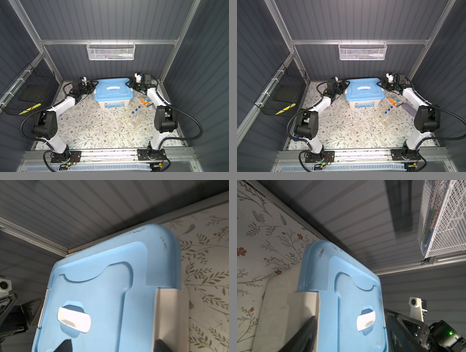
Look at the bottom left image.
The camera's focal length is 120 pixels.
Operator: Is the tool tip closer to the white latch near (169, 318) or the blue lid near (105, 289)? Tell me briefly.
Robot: It would be the white latch.
